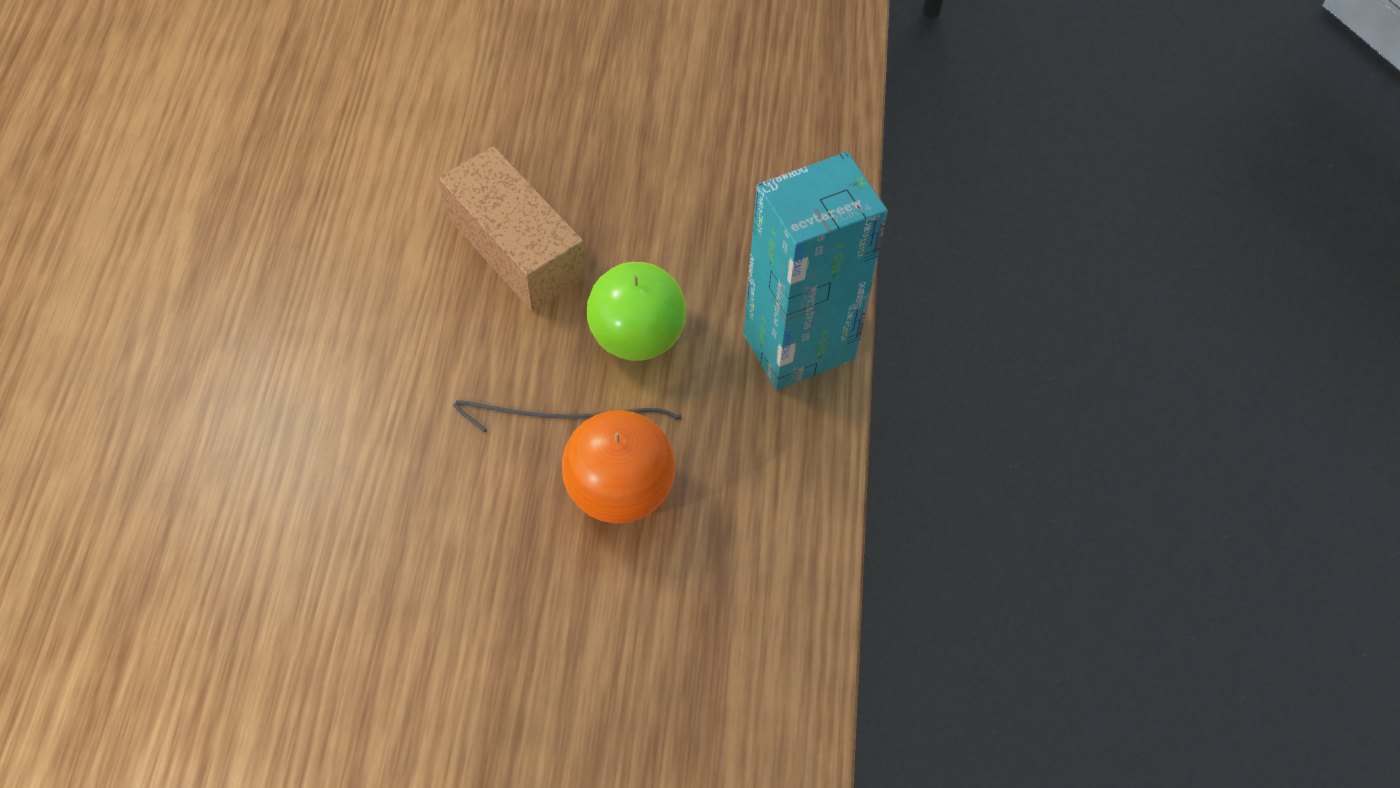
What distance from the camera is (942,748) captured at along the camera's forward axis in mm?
1708

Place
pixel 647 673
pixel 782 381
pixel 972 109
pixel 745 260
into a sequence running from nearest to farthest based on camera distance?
pixel 647 673 → pixel 782 381 → pixel 745 260 → pixel 972 109

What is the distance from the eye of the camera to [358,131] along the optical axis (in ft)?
4.25

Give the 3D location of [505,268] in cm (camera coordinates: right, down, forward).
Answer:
(-15.9, -10.3, 119.1)

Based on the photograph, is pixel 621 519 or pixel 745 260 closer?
pixel 621 519

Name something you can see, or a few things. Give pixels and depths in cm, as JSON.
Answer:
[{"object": "box", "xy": [812, 268], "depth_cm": 103.4}]

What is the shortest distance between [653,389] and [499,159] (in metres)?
0.24

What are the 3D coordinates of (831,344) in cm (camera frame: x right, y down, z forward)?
(10.3, -3.9, 114.1)

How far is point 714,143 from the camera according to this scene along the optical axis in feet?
4.25

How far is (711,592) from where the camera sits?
1072mm

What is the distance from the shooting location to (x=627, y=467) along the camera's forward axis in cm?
104.1

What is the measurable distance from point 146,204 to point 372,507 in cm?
36.6

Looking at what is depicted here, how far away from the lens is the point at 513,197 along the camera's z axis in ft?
3.92

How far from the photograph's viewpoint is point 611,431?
1053mm

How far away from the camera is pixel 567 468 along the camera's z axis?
1.06 meters

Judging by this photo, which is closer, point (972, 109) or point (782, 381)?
point (782, 381)

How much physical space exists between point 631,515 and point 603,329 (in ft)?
0.52

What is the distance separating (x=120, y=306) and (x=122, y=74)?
0.26m
